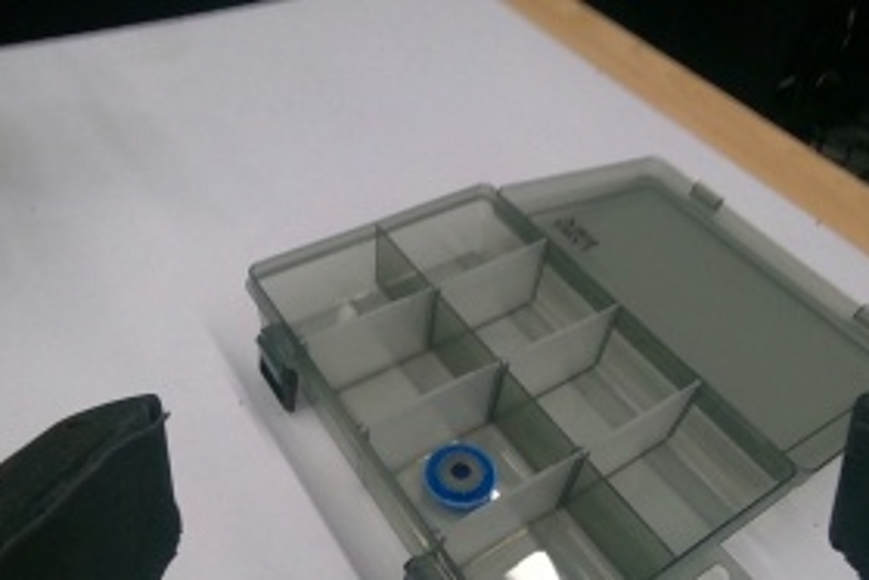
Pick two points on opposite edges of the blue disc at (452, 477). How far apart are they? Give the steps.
Actual size ~ 2.8 cm
Opposite edges: (426, 477), (495, 477)
Size in the image = 495 - 426 = 69 px
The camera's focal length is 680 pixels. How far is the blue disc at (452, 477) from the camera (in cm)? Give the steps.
Depth = focal length * actual size / size in the image = 680 * 2.8 / 69 = 27.6 cm
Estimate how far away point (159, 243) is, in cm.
35.4
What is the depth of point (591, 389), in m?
0.313
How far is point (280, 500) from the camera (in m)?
0.267
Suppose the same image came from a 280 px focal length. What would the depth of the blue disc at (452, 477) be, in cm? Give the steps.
Depth = focal length * actual size / size in the image = 280 * 2.8 / 69 = 11.4 cm
